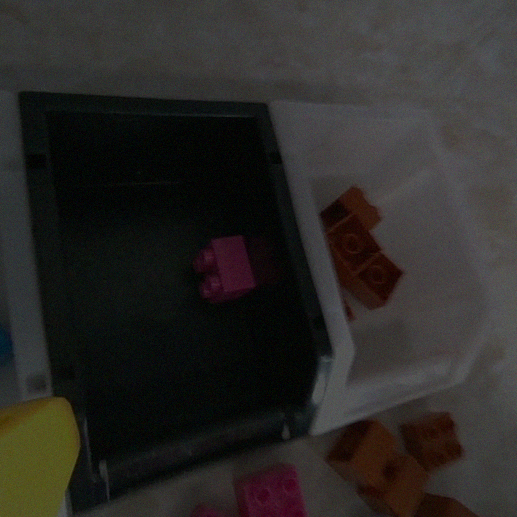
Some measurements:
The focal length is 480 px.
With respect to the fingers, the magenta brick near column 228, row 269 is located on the left.
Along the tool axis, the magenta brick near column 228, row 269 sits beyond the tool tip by 16.7cm.
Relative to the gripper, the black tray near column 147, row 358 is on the left.
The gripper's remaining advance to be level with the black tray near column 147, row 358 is 14.1cm.
